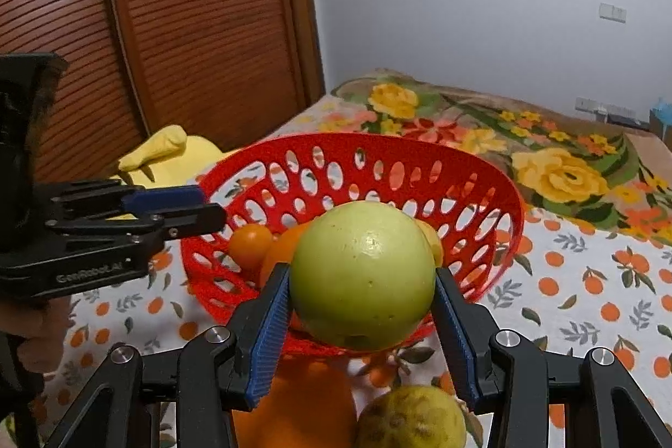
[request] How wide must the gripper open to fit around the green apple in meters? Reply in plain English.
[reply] Approximately 0.048m.
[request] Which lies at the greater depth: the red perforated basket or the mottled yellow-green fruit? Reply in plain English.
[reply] The red perforated basket is more distant.
